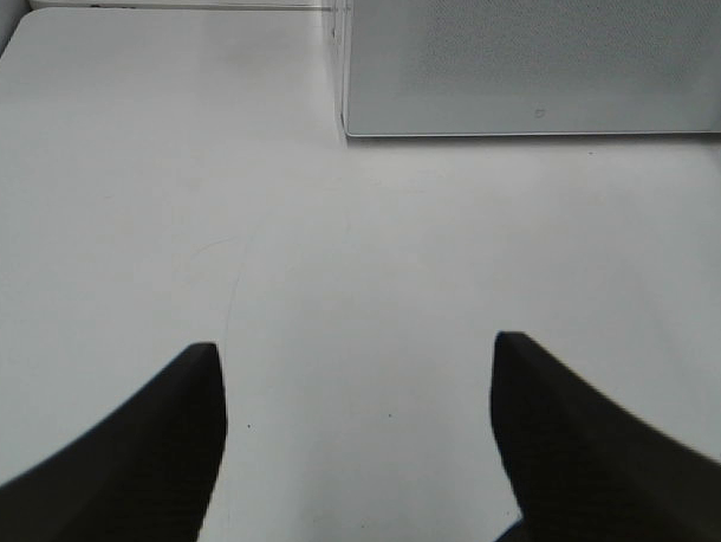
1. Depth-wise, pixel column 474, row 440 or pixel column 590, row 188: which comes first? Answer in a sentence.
Pixel column 474, row 440 is closer to the camera.
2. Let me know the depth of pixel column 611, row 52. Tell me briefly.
Close to 46.6 cm.
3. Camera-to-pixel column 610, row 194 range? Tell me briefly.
Roughly 49.8 cm.
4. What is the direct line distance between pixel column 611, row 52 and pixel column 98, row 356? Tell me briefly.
About 44.9 cm, straight-line.
